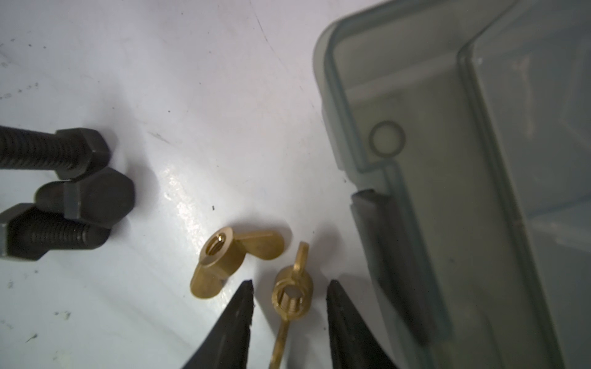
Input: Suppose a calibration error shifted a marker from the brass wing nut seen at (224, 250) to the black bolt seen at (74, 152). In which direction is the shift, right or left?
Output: left
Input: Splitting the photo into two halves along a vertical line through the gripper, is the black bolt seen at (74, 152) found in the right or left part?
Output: left
